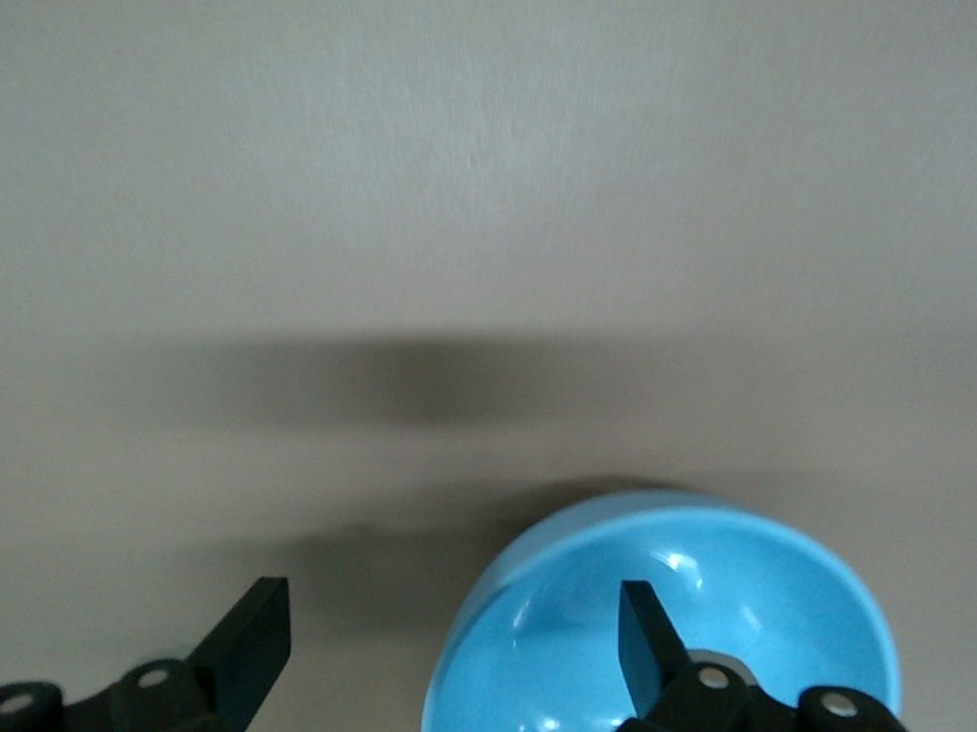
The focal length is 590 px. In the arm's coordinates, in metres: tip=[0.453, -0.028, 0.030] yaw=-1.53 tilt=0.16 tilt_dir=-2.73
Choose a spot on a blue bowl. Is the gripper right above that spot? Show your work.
Blue bowl: at (751, 590)
Spot straight below the gripper: (455, 521)
Gap right in the picture ≈ 0.096 m
Gap up in the picture ≈ -0.020 m
Picture right, in the arm's axes = (cos(yaw), sin(yaw)) = (cos(-1.53), sin(-1.53)) = (0.041, -0.999)
Picture up, in the arm's axes = (-sin(yaw), cos(yaw)) = (0.999, 0.041)
Move = gap right × picture right + gap up × picture up = 0.096 × (0.041, -0.999) + (-0.020) × (0.999, 0.041) = (-0.016, -0.097) m
New position = tip + move = (0.453, -0.028) + (-0.016, -0.097) = (0.437, -0.125) m
Distance to move = √((-0.016)² + (-0.097)²) = 0.098 m
Lined up (within 0.02 m)? 0.098 ≥ 0.02, so no
